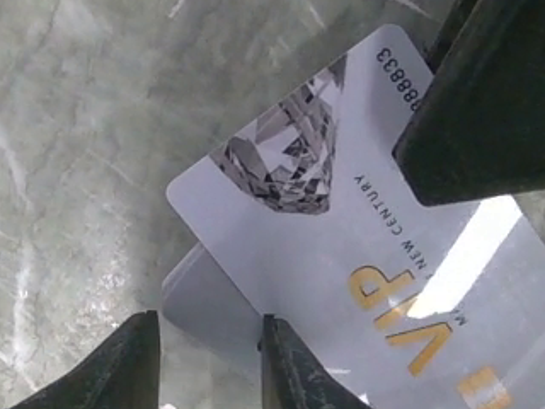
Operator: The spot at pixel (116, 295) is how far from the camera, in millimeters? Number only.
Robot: 158
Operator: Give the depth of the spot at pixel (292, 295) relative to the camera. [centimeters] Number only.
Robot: 15
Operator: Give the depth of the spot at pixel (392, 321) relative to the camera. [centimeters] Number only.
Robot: 15
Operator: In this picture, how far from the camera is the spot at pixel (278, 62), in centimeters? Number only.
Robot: 15
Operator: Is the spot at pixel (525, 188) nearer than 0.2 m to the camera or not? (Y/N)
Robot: Y
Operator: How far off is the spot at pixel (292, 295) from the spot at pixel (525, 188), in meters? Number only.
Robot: 0.05
